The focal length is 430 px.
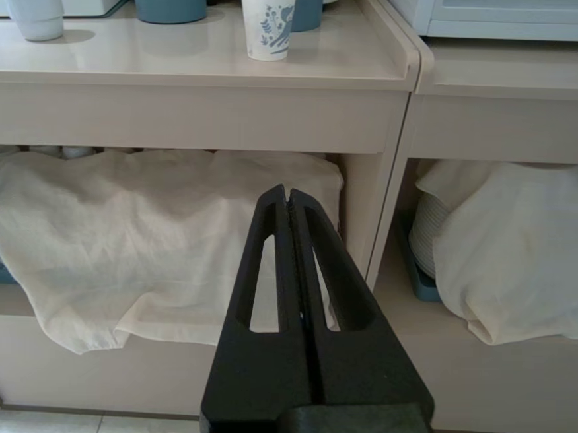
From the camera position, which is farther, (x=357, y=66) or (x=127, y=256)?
(x=127, y=256)

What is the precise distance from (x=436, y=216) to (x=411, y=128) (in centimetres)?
33.4

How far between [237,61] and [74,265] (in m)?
0.53

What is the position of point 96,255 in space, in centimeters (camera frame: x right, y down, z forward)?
(-37.0, 7.4, 80.2)

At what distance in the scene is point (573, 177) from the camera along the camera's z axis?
0.74 metres

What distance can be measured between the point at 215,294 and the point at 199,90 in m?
0.41

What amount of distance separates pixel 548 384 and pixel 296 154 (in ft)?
2.32

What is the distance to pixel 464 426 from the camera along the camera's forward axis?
3.453ft

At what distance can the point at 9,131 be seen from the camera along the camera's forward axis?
1.800 ft

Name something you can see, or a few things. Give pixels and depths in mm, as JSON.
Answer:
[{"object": "cream cloth", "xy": [144, 241], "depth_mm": 788}, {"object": "cup", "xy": [267, 17], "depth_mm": 513}]

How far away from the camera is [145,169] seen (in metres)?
0.83

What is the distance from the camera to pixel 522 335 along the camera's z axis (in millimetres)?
838

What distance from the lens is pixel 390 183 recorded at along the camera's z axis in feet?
2.03

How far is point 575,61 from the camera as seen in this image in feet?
1.95

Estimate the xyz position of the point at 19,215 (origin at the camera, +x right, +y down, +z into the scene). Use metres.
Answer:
(-0.520, -0.002, 0.790)

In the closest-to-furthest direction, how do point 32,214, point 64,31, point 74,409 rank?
point 64,31, point 32,214, point 74,409

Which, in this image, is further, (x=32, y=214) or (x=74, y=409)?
(x=74, y=409)

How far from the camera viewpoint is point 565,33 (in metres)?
0.61
